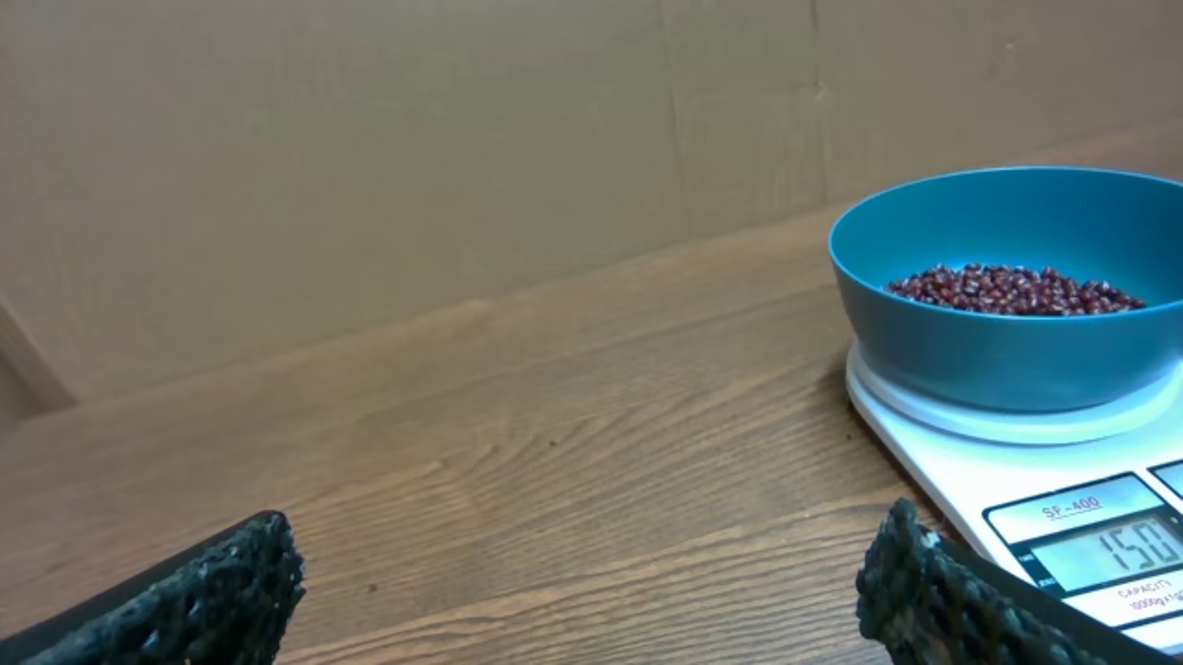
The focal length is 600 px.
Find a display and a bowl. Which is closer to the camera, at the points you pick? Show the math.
Display: pixel (1102, 555), depth: about 22.5 cm
Bowl: pixel (1082, 220), depth: about 32.4 cm
Compare the depths: 22.5 < 32.4
Closer: display
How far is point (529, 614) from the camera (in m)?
0.28
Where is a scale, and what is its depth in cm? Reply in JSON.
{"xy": [1054, 486], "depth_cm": 25.1}
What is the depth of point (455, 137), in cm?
54.9
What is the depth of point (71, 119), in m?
0.50
